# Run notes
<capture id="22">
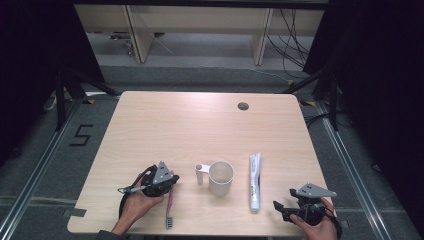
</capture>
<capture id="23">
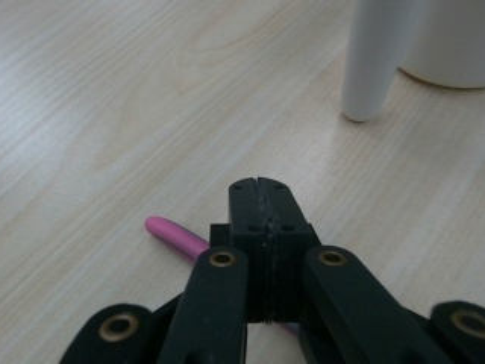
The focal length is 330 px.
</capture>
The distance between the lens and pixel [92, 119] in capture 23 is 6.9 inches.
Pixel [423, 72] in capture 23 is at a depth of 6.0 inches.
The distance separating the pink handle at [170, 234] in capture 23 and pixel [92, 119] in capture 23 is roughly 3.5 inches.
